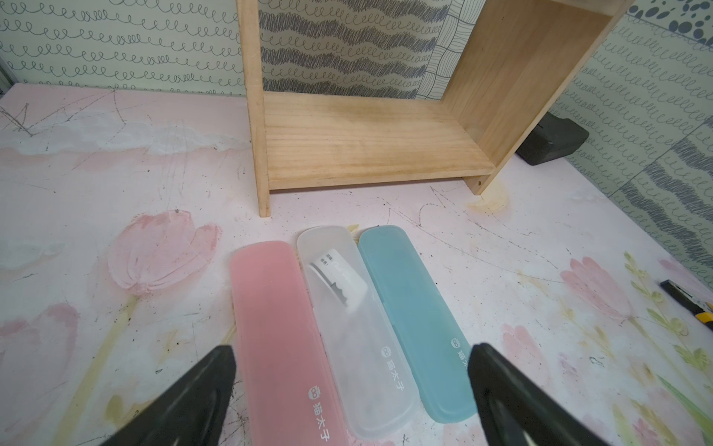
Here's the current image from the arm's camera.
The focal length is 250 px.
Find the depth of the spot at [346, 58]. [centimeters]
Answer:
approx. 55.4 cm
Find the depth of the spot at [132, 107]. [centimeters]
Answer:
approx. 42.9 cm
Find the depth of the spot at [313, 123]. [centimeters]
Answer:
approx. 39.3 cm
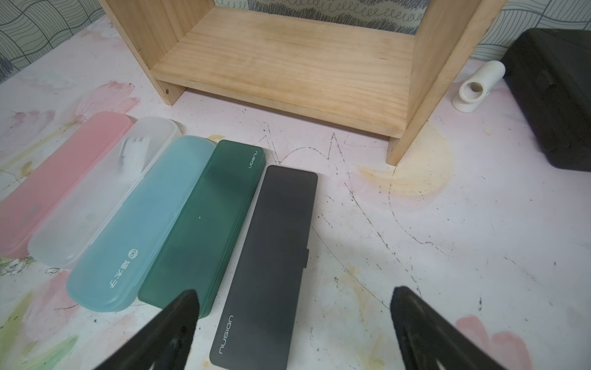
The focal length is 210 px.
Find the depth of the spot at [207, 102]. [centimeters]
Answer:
approx. 37.4 cm
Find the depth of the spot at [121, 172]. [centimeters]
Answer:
approx. 28.7 cm
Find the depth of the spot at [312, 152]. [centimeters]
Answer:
approx. 31.4 cm
